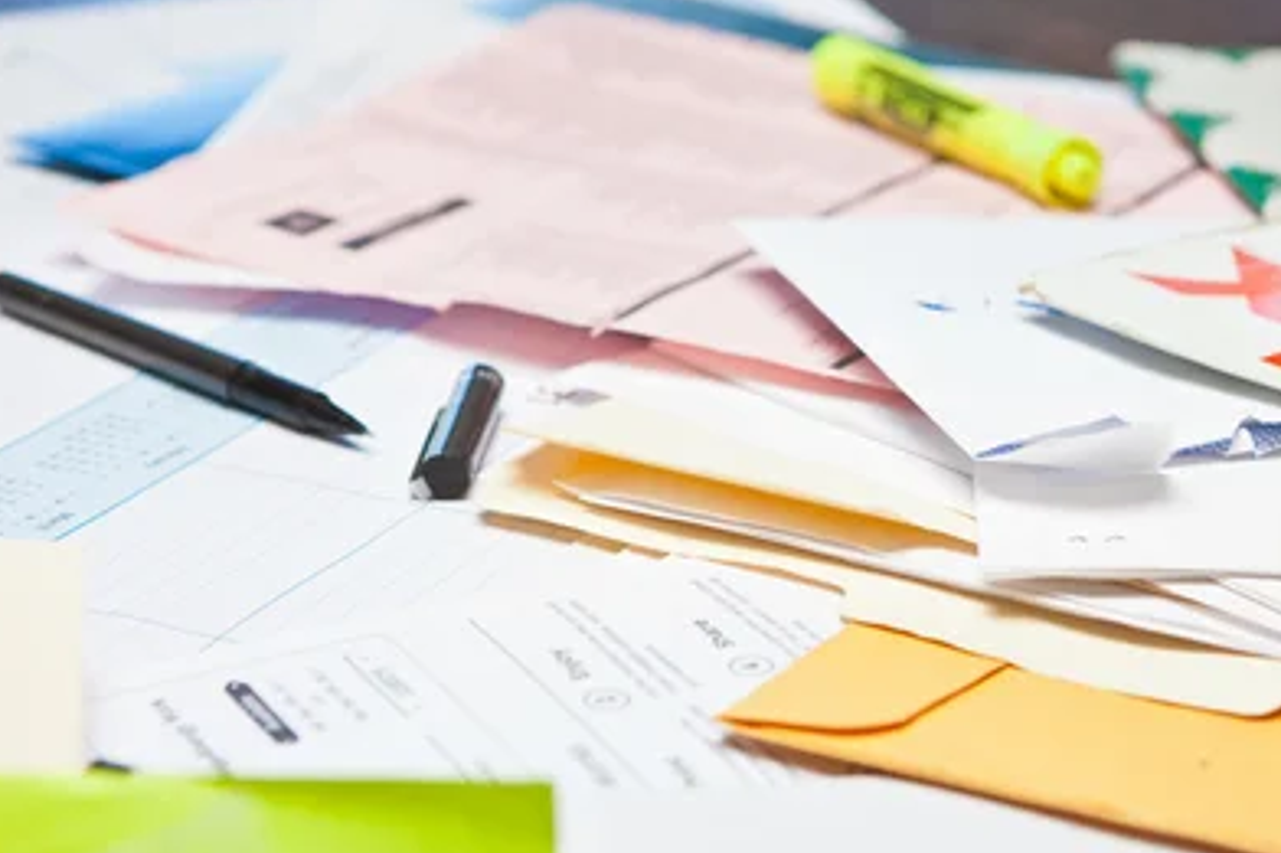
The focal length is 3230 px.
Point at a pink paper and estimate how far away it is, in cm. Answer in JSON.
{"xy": [596, 187], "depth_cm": 79.8}
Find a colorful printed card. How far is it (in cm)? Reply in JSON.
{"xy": [1243, 295], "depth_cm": 70.4}
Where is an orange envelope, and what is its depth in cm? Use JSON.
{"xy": [1210, 769], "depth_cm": 57.3}
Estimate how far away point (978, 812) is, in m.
0.566
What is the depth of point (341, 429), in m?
0.693
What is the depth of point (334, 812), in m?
0.526
